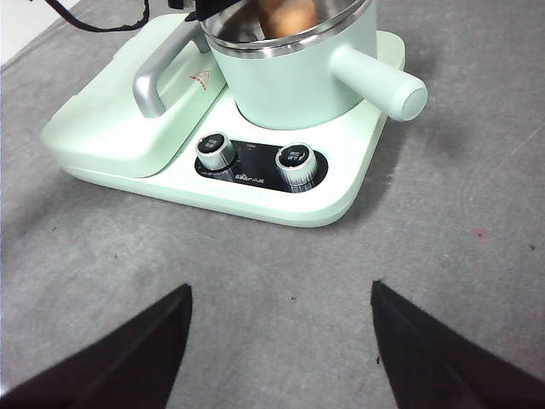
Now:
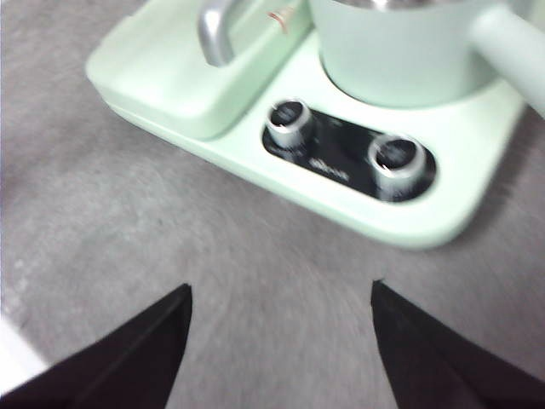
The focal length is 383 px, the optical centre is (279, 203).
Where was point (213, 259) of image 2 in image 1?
[167, 275]
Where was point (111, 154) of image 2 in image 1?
[66, 211]
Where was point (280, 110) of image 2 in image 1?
[206, 142]
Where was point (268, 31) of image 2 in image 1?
[191, 89]
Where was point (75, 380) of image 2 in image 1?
on the gripper
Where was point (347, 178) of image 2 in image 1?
[263, 182]
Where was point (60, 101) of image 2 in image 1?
[14, 178]
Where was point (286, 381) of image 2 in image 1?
[239, 354]
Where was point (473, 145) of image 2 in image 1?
[349, 144]
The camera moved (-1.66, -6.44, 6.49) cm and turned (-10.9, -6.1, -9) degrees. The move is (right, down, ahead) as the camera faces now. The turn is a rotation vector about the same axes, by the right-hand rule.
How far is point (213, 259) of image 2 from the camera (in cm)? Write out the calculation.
Match in image 1: (167, 275)
Lens distortion: small
With the camera's turn undone = (167, 275) rotated by (10.9, 6.1, 9) degrees = (207, 186)
Shift in y = 186 - 259 = -73 px
Pixels from centre = 186 - 203 = -17 px
Depth = (focal length * move down - pixels from centre * move ahead) / shift = (383 * (-6.44) - (-17) * 6.49) / (-73) = (-2466.52 - (-110.33)) / (-73) = -2356.19 / (-73) = 32.3 cm
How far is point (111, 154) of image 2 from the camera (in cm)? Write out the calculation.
Match in image 1: (66, 211)
Lens distortion: small
With the camera's turn undone = (66, 211) rotated by (10.9, 6.1, 9) degrees = (120, 110)
Shift in y = 110 - 154 = -44 px
Pixels from centre = 110 - 203 = -93 px
Depth = (focal length * move down - pixels from centre * move ahead) / shift = (383 * (-6.44) - (-93) * 6.49) / (-44) = (-2466.52 - (-603.57)) / (-44) = -1862.95 / (-44) = 42.3 cm
